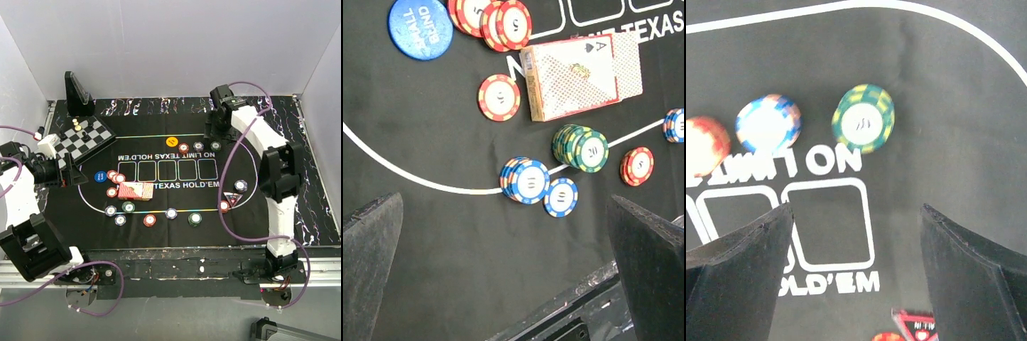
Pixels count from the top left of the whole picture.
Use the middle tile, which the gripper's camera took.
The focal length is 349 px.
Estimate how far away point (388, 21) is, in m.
0.252
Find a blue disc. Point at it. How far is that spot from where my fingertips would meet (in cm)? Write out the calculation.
Where the fingertips would meet: pixel (503, 203), depth ~ 14.9 cm
Blue disc: pixel (419, 25), depth ~ 26.0 cm
Forward = object depth - fingertip depth = 26.0 - 14.9 = 11.1 cm
Right of the fingertips ~ -6.4 cm
Down from the fingertips ~ -12.0 cm
Straight-line distance = sqrt(forward**2 + right**2 + down**2) = sqrt(11.1**2 + (-6.4)**2 + (-12.0)**2) = 17.6 cm
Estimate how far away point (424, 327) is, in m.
0.299
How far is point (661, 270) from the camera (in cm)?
9.8
